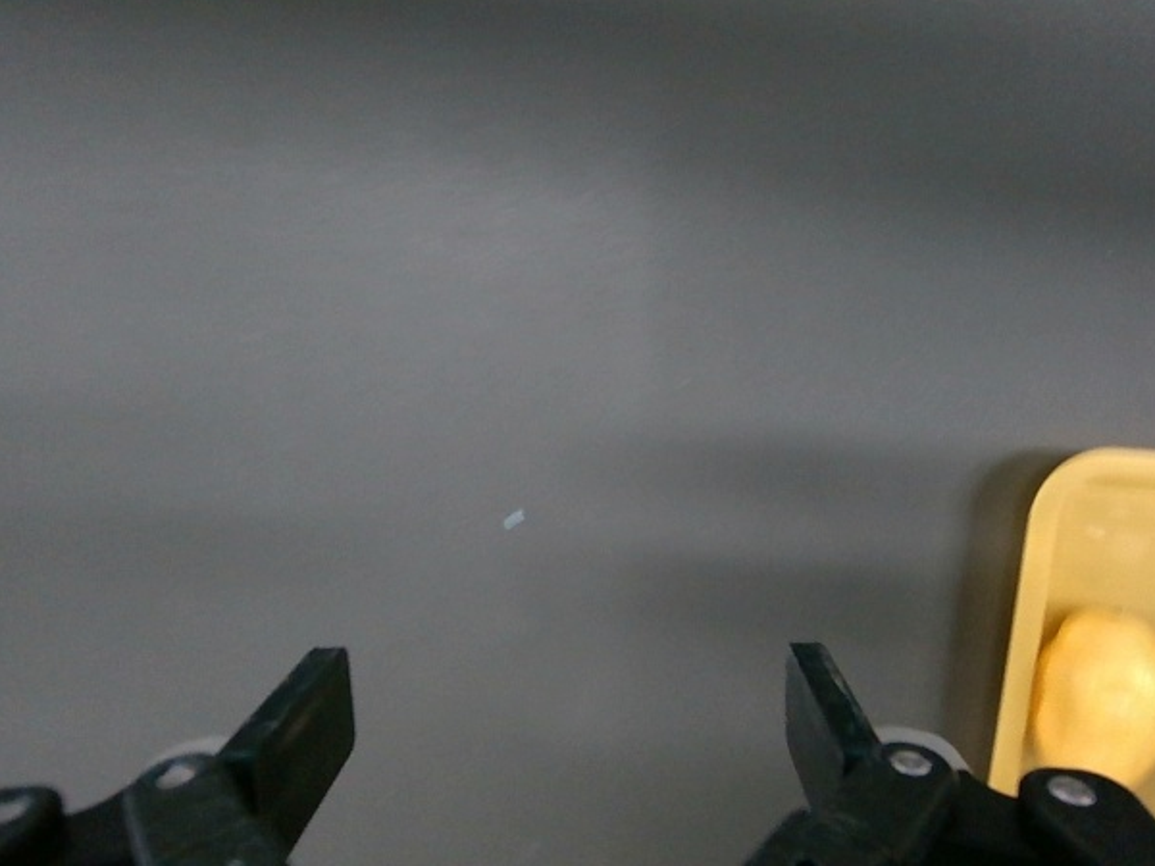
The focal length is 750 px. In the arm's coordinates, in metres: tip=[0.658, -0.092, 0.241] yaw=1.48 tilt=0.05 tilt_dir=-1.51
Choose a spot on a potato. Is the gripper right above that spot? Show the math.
Potato: pixel (1107, 691)
Spot straight below the gripper: (622, 484)
Error right in the image ≈ 0.239 m
Error up in the image ≈ -0.099 m
Image right, in the arm's axes = (cos(yaw), sin(yaw)) = (cos(1.48), sin(1.48)) = (0.091, 0.996)
Image up, in the arm's axes = (-sin(yaw), cos(yaw)) = (-0.996, 0.091)
Move = error right × image right + error up × image up = 0.239 × (0.091, 0.996) + (-0.099) × (-0.996, 0.091) = (0.120, 0.229) m
Goal = tip + move = (0.658, -0.092) + (0.120, 0.229) = (0.778, 0.137) m
Length of the move = √(0.120² + 0.229²) = 0.259 m
Lined up (within 0.02 m)? 0.259 ≥ 0.02, so no
